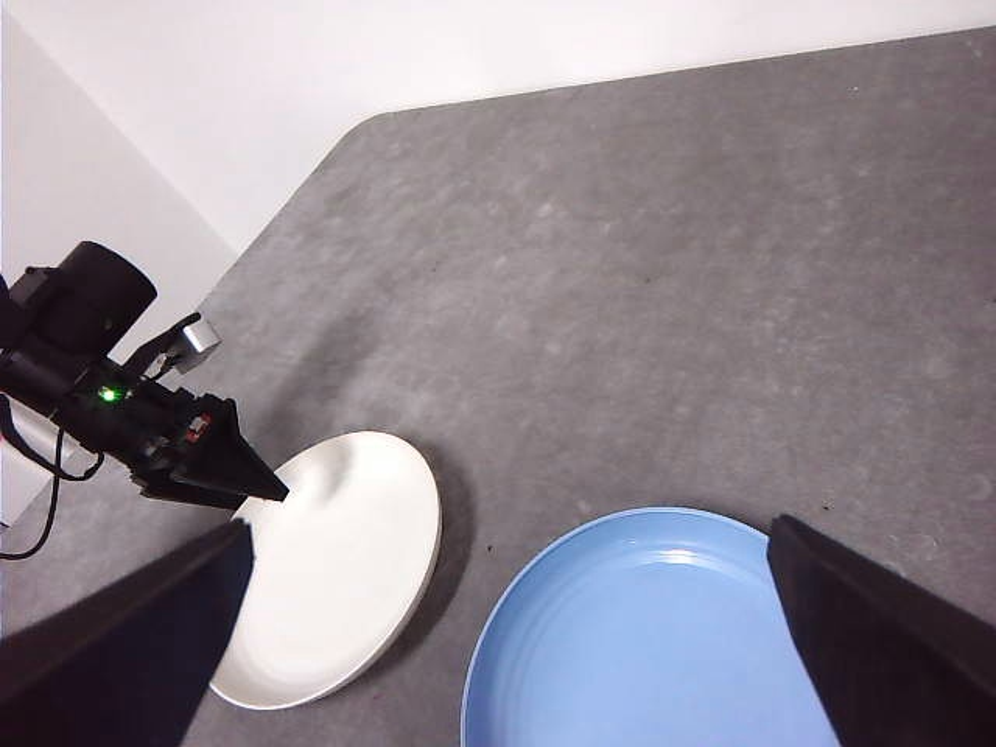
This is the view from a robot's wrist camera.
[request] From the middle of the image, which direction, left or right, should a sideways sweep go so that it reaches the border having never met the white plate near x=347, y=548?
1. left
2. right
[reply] 2. right
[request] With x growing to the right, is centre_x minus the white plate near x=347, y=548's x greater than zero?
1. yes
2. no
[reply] 1. yes
